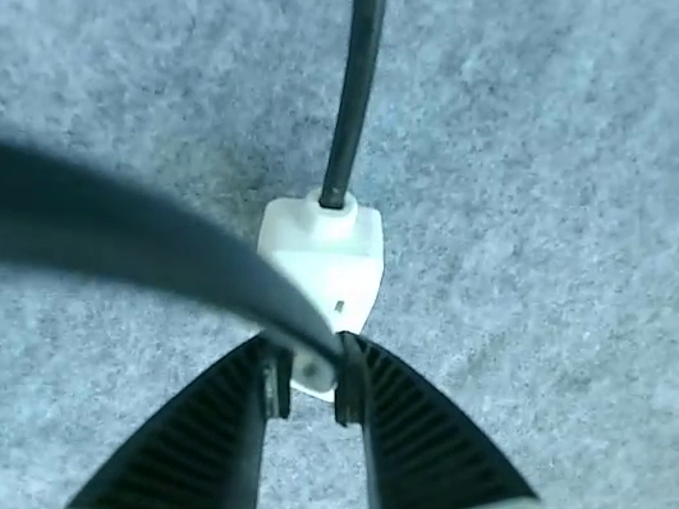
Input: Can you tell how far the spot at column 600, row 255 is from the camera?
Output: 17.3 cm from the camera.
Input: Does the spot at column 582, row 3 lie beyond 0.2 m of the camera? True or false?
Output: False.
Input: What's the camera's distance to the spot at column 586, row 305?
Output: Looks like 18.0 cm.
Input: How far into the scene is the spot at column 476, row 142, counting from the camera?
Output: It's 15.5 cm away.
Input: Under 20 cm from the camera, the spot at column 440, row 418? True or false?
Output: True.
